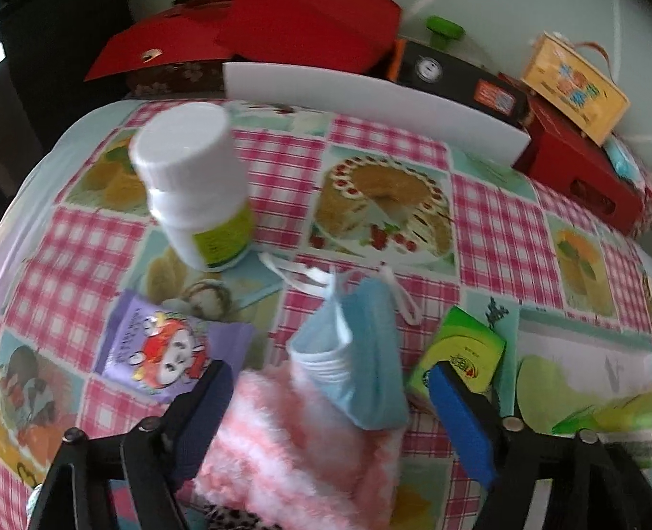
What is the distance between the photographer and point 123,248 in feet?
0.62

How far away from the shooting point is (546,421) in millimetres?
143

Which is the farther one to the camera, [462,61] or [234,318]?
[462,61]

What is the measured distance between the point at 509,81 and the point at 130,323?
65.8 cm

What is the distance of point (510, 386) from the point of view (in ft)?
0.46

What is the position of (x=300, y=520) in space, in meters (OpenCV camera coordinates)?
(-0.010, 0.100, 0.084)

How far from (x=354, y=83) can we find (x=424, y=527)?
1.355 ft

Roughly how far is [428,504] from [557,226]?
305mm

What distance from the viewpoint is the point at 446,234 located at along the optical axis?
0.23 metres

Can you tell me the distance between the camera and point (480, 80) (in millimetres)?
269

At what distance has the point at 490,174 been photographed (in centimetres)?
27.4

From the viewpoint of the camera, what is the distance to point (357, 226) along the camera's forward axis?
219mm

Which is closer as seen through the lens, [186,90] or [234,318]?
[234,318]

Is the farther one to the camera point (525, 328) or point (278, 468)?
point (525, 328)

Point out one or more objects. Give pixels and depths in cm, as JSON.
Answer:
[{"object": "pink-and-white fluffy cloth", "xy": [291, 465], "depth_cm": 9.5}, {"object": "white bottle", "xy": [196, 182], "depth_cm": 11.9}, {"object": "blue face mask", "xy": [363, 360], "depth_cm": 13.0}]

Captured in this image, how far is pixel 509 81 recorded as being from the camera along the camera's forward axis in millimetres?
399

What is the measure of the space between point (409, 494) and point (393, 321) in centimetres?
10.8

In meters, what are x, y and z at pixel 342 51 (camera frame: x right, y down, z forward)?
(0.018, -0.247, 0.273)
